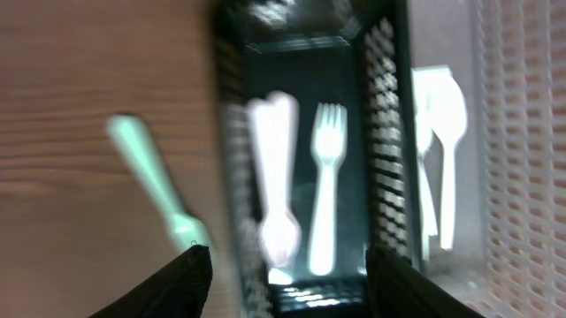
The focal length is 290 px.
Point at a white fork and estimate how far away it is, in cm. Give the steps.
Pixel: (331, 120)
Edge pixels: (323, 275), (330, 105)
Apparent size = sqrt((330 - 323)^2 + (275 - 105)^2) = 170 px
Actual size ≈ 16.2 cm
Distance = focal length * actual size / apparent size = 290 * 16.2 / 170 = 27.6 cm
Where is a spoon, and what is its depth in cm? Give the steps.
Pixel: (447, 102)
Edge pixels: (445, 76), (455, 222)
Apparent size = sqrt((455 - 445)^2 + (222 - 76)^2) = 146 px
Actual size ≈ 14.3 cm
Distance = focal length * actual size / apparent size = 290 * 14.3 / 146 = 28.4 cm
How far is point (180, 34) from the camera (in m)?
0.255
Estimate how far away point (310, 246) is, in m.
0.272
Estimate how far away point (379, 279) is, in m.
0.081
